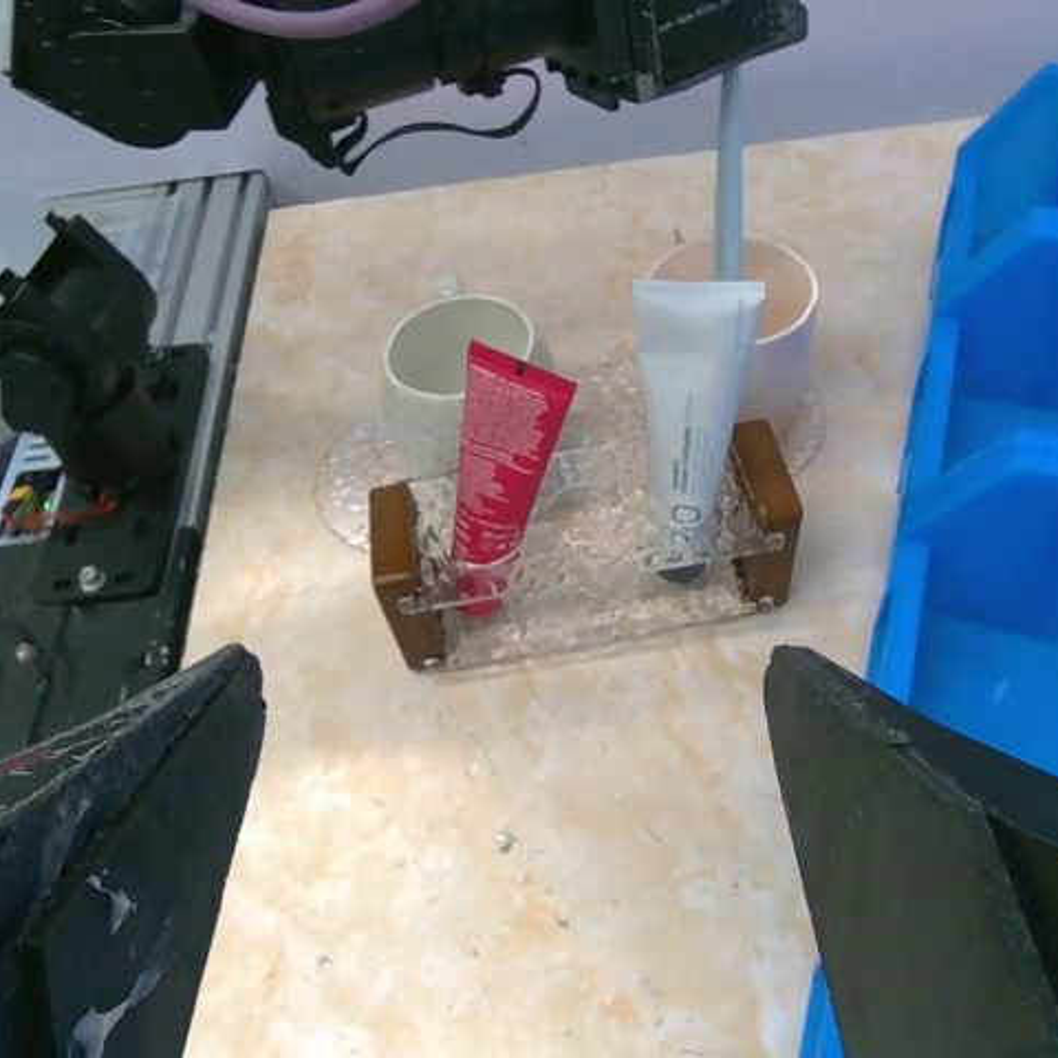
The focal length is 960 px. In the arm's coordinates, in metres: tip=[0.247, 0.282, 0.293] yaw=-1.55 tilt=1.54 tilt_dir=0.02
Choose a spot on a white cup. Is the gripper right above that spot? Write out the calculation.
White cup: pixel (470, 318)
Going straight down, the gripper lands at: (581, 1035)
Gap right in the picture ≈ -0.047 m
Gap up in the picture ≈ 0.326 m
Picture right, in the arm's axes = (cos(yaw), sin(yaw)) = (cos(-1.55), sin(-1.55)) = (0.021, -1.000)
Picture up, in the arm's axes = (-sin(yaw), cos(yaw)) = (1.000, 0.021)
Move = gap right × picture right + gap up × picture up = -0.047 × (0.021, -1.000) + 0.326 × (1.000, 0.021) = (0.325, 0.054) m
Target = tip + move = (0.247, 0.282) + (0.325, 0.054) = (0.572, 0.336) m
Length of the move = √(0.325² + 0.054²) = 0.329 m
Lined up (within 0.02 m)? 0.329 ≥ 0.02, so no
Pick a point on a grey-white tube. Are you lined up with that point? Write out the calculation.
Grey-white tube: pixel (697, 318)
Going straight down, the gripper lands at: (581, 1035)
Gap right in the picture ≈ 0.054 m
Gap up in the picture ≈ 0.204 m
Picture right, in the arm's axes = (cos(yaw), sin(yaw)) = (cos(-1.55), sin(-1.55)) = (0.021, -1.000)
Picture up, in the arm's axes = (-sin(yaw), cos(yaw)) = (1.000, 0.021)
Move = gap right × picture right + gap up × picture up = 0.054 × (0.021, -1.000) + 0.204 × (1.000, 0.021) = (0.205, -0.050) m
Target = tip + move = (0.247, 0.282) + (0.205, -0.050) = (0.452, 0.232) m
Length of the move = √(0.205² + (-0.050)²) = 0.211 m
Lined up (within 0.02 m)? 0.211 ≥ 0.02, so no
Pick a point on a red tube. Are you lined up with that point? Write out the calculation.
Red tube: pixel (521, 397)
Going straight down, the gripper lands at: (581, 1035)
Gap right in the picture ≈ -0.013 m
Gap up in the picture ≈ 0.198 m
Picture right, in the arm's axes = (cos(yaw), sin(yaw)) = (cos(-1.55), sin(-1.55)) = (0.021, -1.000)
Picture up, in the arm's axes = (-sin(yaw), cos(yaw)) = (1.000, 0.021)
Move = gap right × picture right + gap up × picture up = -0.013 × (0.021, -1.000) + 0.198 × (1.000, 0.021) = (0.198, 0.017) m
Target = tip + move = (0.247, 0.282) + (0.198, 0.017) = (0.445, 0.299) m
Length of the move = √(0.198² + 0.017²) = 0.199 m
Lined up (within 0.02 m)? 0.199 ≥ 0.02, so no
